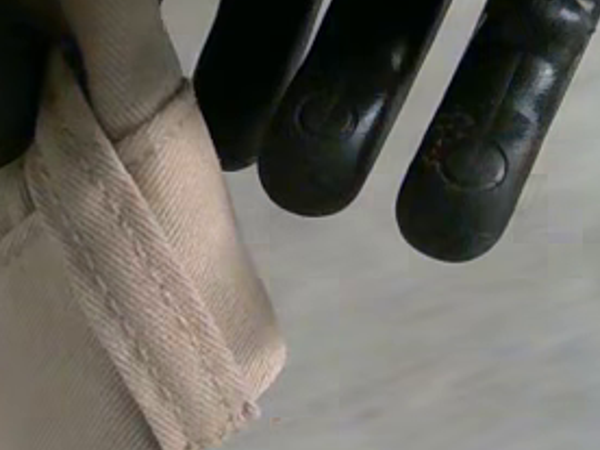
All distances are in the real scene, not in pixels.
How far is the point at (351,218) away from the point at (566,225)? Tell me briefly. Somewhere around 14.0 cm.
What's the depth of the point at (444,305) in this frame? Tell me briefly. Estimated at 56.4 cm.
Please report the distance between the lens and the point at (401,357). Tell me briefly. Close to 55.6 cm.
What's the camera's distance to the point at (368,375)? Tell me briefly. Depth: 55.2 cm.
